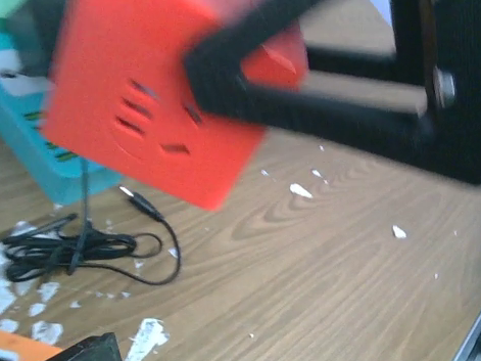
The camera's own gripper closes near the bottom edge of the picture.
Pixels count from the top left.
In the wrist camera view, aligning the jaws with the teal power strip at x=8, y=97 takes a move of 17.0 centimeters to the left and 3.4 centimeters up.
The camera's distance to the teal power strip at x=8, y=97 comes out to 23.0 centimeters.
